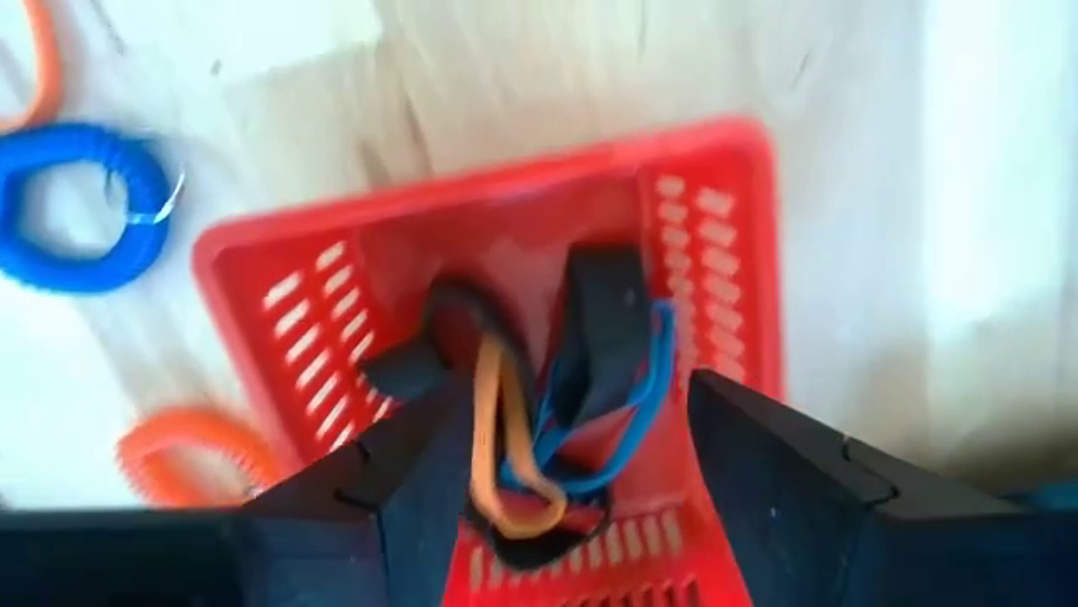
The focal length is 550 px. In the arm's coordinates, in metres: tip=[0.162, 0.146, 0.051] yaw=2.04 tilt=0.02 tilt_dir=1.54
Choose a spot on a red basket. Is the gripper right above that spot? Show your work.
Red basket: pixel (708, 220)
Spot straight below the gripper: (572, 306)
Offset right in the image ≈ 0.030 m
Offset up in the image ≈ 0.028 m
Image right, in the arm's axes = (cos(yaw), sin(yaw)) = (cos(2.04), sin(2.04)) = (-0.452, 0.892)
Image up, in the arm's axes = (-sin(yaw), cos(yaw)) = (-0.892, -0.452)
Move = offset right × image right + offset up × image up = 0.030 × (-0.452, 0.892) + 0.028 × (-0.892, -0.452) = (-0.039, 0.014) m
Target = tip + move = (0.162, 0.146) + (-0.039, 0.014) = (0.123, 0.160) m
Distance to move = √((-0.039)² + 0.014²) = 0.041 m
Lined up (within 0.02 m)? 0.041 ≥ 0.02, so no
